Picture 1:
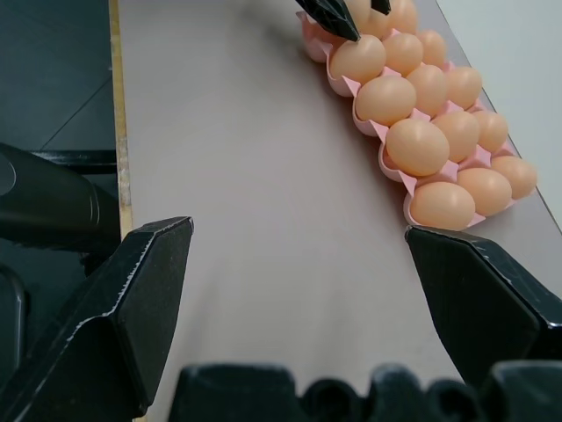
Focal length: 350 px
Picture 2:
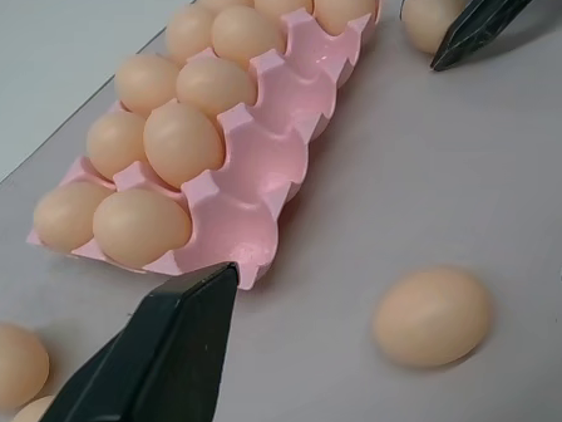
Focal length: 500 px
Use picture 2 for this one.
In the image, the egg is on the right.
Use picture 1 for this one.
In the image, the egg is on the right.
